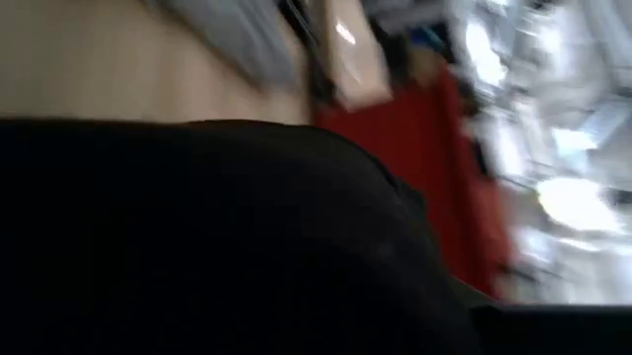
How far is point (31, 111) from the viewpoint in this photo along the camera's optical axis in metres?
0.18

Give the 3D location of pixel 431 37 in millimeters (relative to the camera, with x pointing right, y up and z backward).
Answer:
(1353, 1640, -3737)

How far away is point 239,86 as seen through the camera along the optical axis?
15.42 inches

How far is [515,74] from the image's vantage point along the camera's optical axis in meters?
3.38

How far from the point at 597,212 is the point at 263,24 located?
3.88 m

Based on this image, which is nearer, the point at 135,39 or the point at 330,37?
the point at 135,39

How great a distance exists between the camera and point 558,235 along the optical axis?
3229 millimetres

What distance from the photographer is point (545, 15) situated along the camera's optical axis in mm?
3231

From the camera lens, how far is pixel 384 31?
152.18 inches

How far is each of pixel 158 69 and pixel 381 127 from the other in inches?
11.62

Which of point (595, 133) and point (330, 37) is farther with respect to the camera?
point (595, 133)

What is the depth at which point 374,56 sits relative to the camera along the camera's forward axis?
132.6cm

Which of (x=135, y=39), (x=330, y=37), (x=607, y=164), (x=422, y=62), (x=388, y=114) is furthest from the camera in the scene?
(x=422, y=62)

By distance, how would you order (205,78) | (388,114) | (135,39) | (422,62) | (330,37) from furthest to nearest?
(422,62), (330,37), (388,114), (205,78), (135,39)

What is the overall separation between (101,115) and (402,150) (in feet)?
1.13

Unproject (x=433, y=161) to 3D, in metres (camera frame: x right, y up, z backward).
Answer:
(0.154, 0.021, -0.418)

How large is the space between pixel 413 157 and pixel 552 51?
3790 millimetres

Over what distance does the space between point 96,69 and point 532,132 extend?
3.93m

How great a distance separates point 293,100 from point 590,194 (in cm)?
372.6

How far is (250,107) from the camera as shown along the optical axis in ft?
1.33

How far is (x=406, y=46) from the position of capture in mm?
3825

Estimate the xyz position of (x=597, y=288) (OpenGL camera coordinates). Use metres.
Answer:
(2.727, -1.072, -3.058)

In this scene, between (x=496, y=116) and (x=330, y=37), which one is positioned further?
(x=496, y=116)
